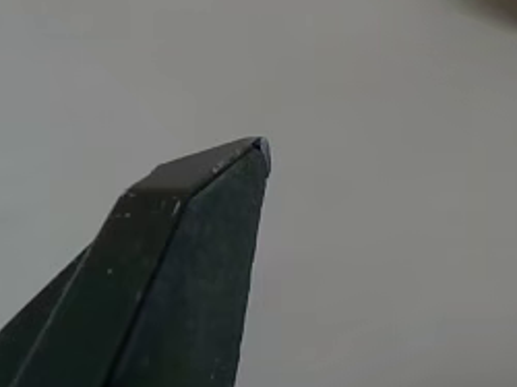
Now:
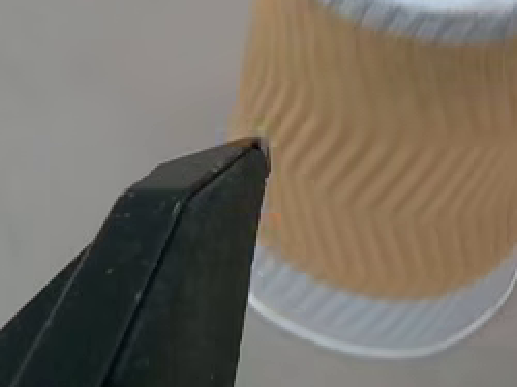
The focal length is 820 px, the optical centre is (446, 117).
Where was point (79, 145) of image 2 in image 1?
out of view
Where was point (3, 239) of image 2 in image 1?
out of view
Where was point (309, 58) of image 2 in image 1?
out of view
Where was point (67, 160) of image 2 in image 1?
out of view
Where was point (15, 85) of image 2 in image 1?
out of view
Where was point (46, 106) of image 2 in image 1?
out of view
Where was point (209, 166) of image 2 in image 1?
on the gripper
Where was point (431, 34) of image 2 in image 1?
out of view
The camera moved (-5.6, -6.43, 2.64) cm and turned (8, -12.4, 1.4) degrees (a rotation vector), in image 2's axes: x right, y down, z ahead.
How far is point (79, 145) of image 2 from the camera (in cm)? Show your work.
Same point in image 1: out of view, so can't triangulate
Depth: about 19.1 cm
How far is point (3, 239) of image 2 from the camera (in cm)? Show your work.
Same point in image 1: out of view, so can't triangulate
Depth: about 17.3 cm
